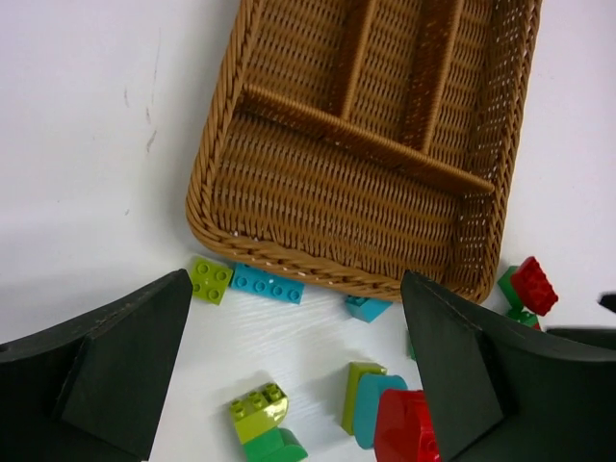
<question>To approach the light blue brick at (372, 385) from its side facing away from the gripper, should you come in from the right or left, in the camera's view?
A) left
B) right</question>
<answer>B) right</answer>
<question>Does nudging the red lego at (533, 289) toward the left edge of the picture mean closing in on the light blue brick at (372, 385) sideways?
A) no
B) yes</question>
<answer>B) yes</answer>
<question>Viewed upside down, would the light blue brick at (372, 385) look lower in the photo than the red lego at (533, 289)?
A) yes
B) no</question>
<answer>B) no</answer>
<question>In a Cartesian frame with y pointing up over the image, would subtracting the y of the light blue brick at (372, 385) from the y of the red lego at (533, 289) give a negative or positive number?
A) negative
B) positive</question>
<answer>B) positive</answer>
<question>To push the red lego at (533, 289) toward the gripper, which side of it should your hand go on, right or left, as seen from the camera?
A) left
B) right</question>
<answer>B) right</answer>
